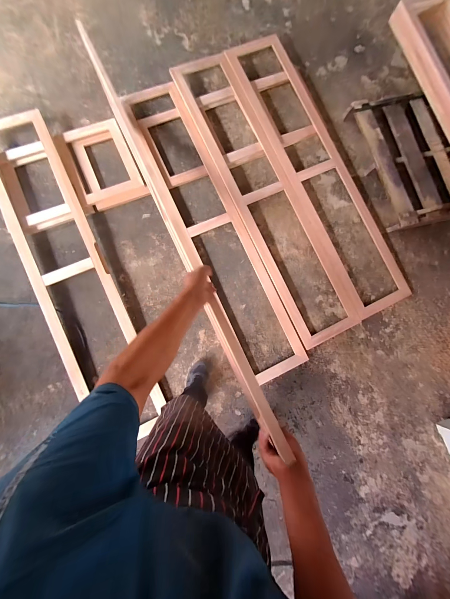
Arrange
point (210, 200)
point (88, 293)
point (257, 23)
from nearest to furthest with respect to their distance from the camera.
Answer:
point (88, 293)
point (210, 200)
point (257, 23)

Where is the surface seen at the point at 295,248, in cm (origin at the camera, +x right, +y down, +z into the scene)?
(43.0, -31.2, 144.5)

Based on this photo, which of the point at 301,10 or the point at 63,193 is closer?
the point at 63,193

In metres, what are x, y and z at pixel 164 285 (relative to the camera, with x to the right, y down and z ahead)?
(-0.360, -0.082, 1.392)

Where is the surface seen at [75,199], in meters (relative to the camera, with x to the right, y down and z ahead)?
(-0.850, -0.568, 1.337)

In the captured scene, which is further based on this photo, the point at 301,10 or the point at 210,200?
the point at 301,10

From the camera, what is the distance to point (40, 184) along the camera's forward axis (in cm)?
138.3

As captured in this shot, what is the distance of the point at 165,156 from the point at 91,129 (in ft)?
1.456

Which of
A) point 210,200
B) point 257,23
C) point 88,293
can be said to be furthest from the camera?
point 257,23

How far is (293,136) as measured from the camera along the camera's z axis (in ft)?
5.019

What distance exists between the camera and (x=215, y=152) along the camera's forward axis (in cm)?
145.1

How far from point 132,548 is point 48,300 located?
4.559 ft

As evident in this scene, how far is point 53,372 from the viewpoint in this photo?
1260mm

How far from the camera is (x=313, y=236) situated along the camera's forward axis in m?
1.454

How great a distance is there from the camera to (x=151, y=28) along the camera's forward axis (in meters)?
1.553

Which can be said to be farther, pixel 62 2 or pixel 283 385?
pixel 62 2

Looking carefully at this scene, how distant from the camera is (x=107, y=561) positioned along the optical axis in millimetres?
152

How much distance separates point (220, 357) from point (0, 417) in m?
1.152

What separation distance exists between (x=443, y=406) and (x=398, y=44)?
2370mm

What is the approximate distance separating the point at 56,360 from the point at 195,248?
0.941 meters

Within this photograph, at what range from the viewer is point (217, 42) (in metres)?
1.581

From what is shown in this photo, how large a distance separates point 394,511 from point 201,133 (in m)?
2.497

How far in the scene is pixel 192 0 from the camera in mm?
1610
